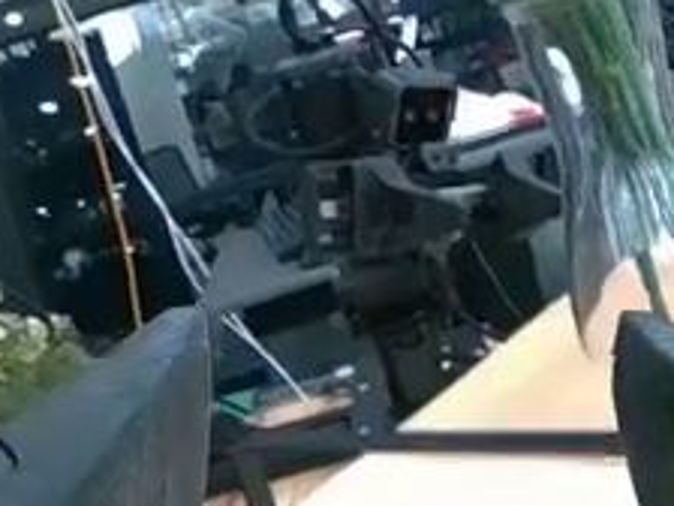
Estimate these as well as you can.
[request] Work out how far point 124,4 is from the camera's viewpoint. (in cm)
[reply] about 353.3 cm
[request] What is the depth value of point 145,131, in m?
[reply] about 3.615 m
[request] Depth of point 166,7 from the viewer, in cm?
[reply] about 353.9 cm
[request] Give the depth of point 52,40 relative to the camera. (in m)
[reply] about 3.543 m
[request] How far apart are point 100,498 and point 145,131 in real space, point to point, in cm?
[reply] about 364.3 cm
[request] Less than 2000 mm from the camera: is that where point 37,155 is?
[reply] no
